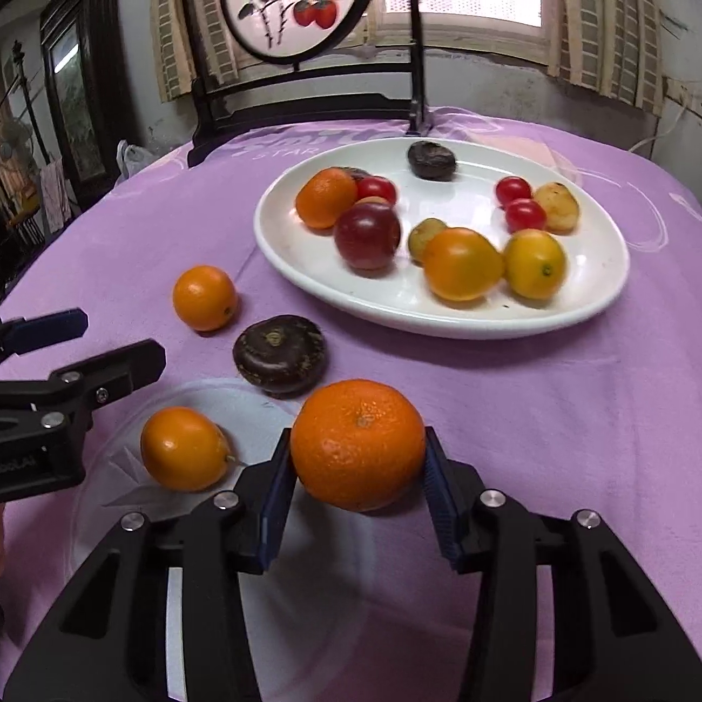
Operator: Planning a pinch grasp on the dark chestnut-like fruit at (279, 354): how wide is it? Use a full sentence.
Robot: A gripper closing on the dark chestnut-like fruit at (279, 354) needs an opening of about 4.1 centimetres.
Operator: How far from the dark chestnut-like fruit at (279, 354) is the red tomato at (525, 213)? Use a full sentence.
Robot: The distance from the red tomato at (525, 213) to the dark chestnut-like fruit at (279, 354) is 18.1 centimetres.
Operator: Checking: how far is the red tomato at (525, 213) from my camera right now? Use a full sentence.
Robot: The range from the camera to the red tomato at (525, 213) is 19.0 centimetres.
